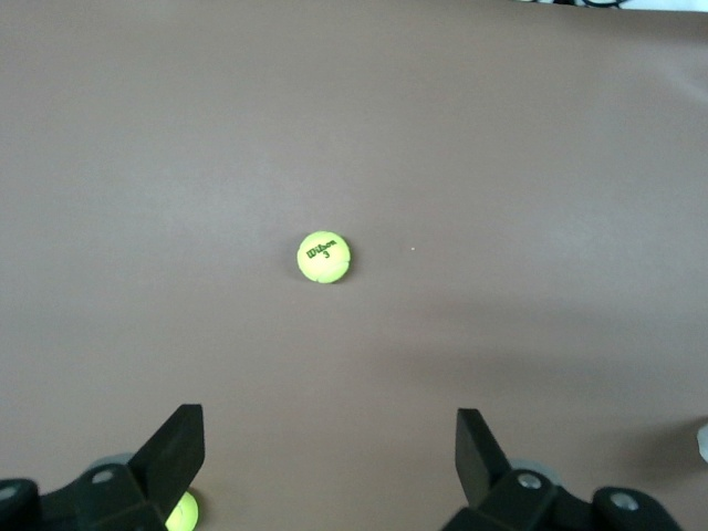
Right now, the tennis ball at (323, 253) is 0.39 meters from the gripper tips.
